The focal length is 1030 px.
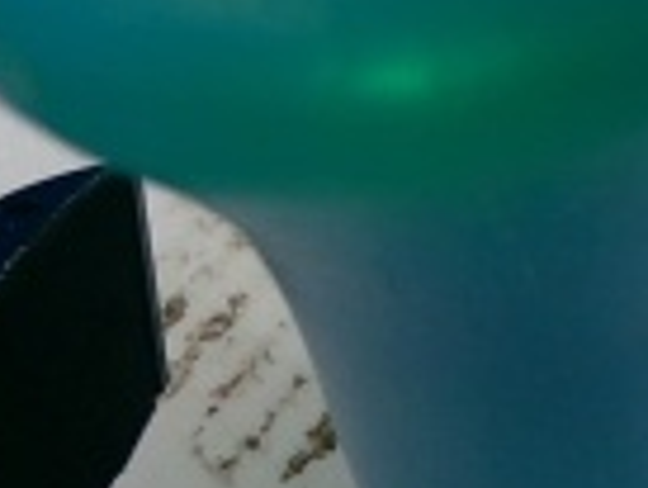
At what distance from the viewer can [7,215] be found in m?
0.095

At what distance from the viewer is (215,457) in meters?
0.193

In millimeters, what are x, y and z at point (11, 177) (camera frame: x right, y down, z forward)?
(-71, -16, 256)

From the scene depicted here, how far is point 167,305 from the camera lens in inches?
8.53

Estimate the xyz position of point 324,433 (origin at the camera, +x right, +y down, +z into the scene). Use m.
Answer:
(0.001, 0.033, 0.188)

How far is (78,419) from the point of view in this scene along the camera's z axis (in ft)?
0.302

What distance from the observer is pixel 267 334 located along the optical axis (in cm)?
20.4

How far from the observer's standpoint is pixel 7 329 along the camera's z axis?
83mm

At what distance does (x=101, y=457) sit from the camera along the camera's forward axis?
0.095m

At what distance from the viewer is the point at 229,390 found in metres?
0.200

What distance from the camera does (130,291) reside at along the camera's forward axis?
10.2cm
